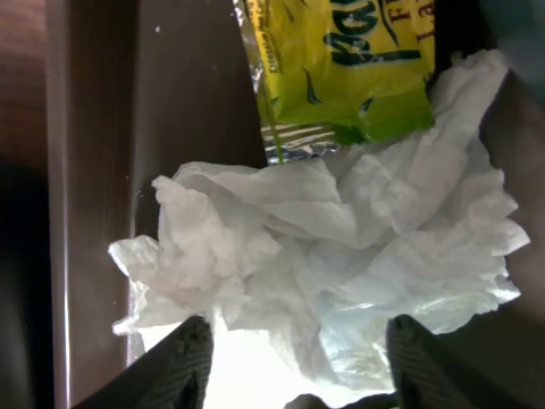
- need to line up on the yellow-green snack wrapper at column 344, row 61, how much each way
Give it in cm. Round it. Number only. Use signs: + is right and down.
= [1, -6]
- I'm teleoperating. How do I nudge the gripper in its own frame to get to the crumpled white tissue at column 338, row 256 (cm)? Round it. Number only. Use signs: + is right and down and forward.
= [1, -2, 1]
